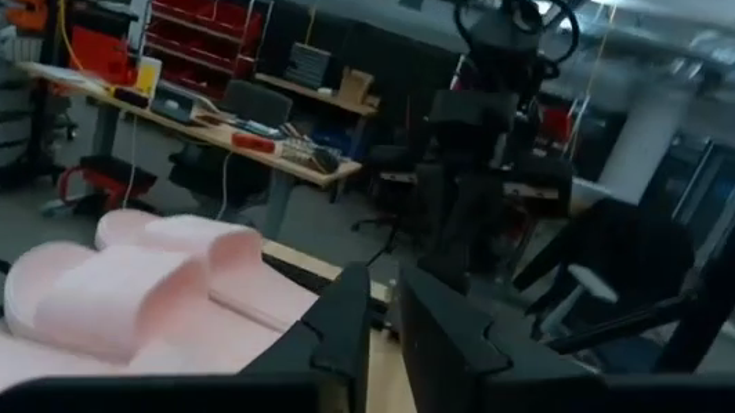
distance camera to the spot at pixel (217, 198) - 272cm
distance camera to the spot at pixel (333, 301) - 8cm
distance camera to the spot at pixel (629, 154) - 441cm
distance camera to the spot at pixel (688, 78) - 422cm
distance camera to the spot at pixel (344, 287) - 9cm
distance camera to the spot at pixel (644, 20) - 421cm
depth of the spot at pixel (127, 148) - 306cm
